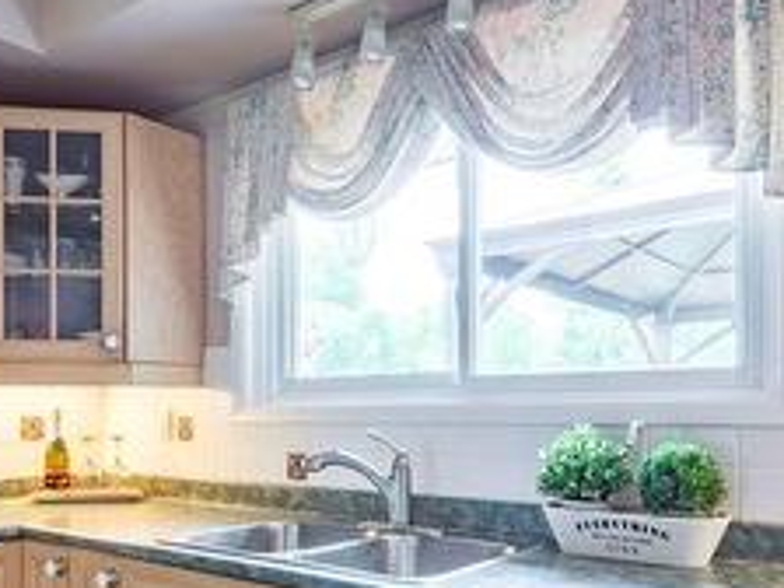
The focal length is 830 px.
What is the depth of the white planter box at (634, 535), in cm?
156.1
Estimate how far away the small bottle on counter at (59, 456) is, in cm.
276.0
